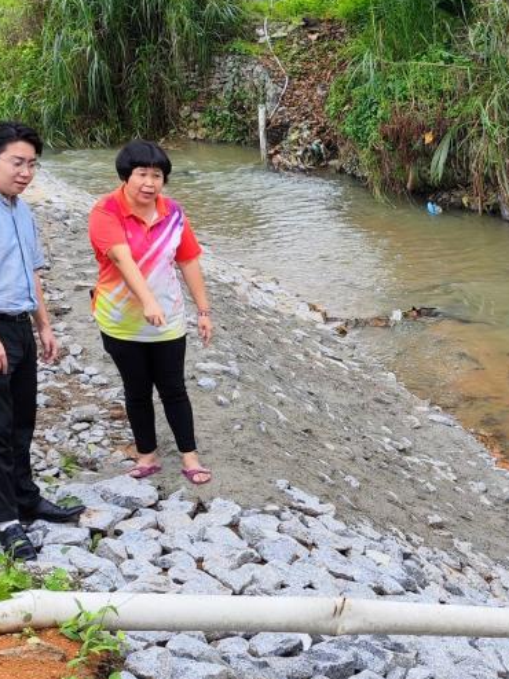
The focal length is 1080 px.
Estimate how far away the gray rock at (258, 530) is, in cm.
415.6
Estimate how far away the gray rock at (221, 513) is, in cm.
425.0
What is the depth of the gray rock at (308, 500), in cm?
459.8
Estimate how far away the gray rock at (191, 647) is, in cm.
320.1
